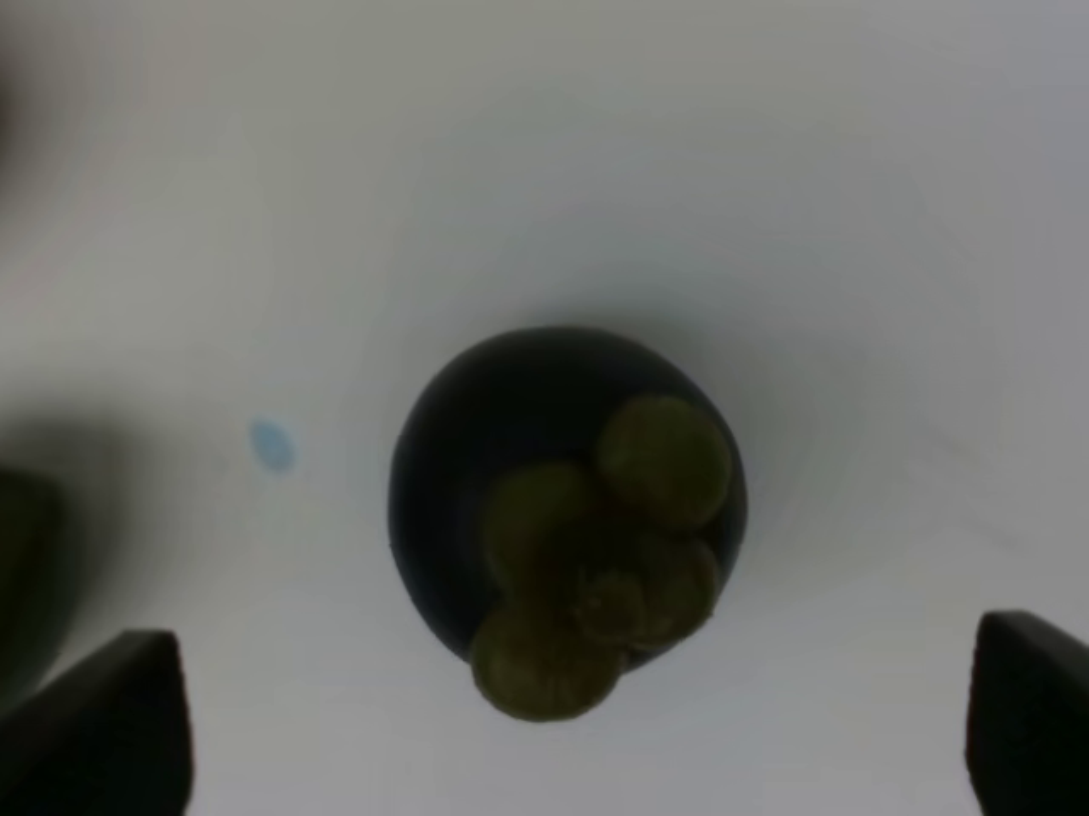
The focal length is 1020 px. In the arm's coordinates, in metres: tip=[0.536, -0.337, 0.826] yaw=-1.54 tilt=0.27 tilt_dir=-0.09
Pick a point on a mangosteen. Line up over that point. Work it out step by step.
Mangosteen: pixel (562, 512)
Spot straight below the gripper: (565, 588)
Offset right in the image ≈ 0.000 m
Offset up in the image ≈ 0.010 m
Image right, in the arm's axes = (cos(yaw), sin(yaw)) = (cos(-1.54), sin(-1.54)) = (0.031, -1.000)
Image up, in the arm's axes = (-sin(yaw), cos(yaw)) = (1.000, 0.031)
Move = offset right × image right + offset up × image up = 0.000 × (0.031, -1.000) + 0.010 × (1.000, 0.031) = (0.010, 0.000) m
Target = tip + move = (0.536, -0.337) + (0.010, 0.000) = (0.546, -0.337) m
Distance to move = √(0.010² + 0.000²) = 0.010 m
Lined up already (within 0.02 m)? 0.010 < 0.02, so yes
